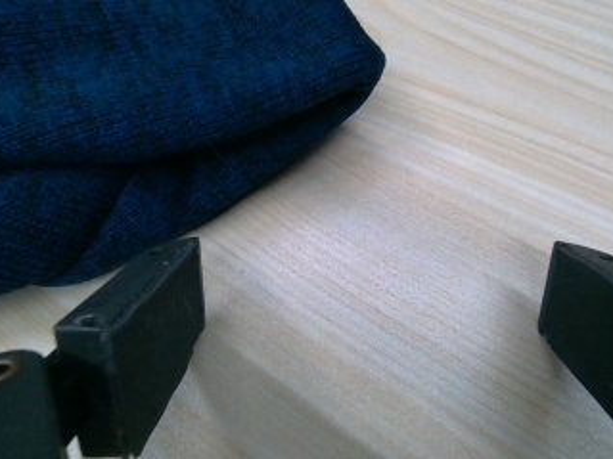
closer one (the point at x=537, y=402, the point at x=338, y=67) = the point at x=537, y=402
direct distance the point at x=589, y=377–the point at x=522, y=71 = 4 inches
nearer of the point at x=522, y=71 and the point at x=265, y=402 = the point at x=265, y=402
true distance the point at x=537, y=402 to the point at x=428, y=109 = 4 inches
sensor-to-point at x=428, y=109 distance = 5 inches
